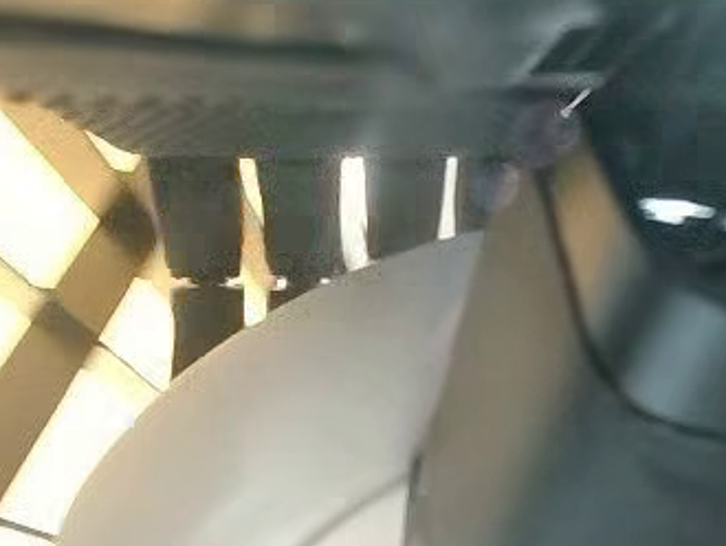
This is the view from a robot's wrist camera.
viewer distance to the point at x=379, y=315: 8.2 centimeters
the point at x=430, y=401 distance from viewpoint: 8.2 centimeters
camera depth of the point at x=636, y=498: 5.9 centimeters
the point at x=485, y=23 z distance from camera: 5.0 centimeters
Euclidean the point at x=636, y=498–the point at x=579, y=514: 0.6 centimeters
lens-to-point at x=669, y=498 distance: 5.9 centimeters
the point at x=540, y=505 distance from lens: 6.4 centimeters
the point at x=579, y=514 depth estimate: 6.2 centimeters
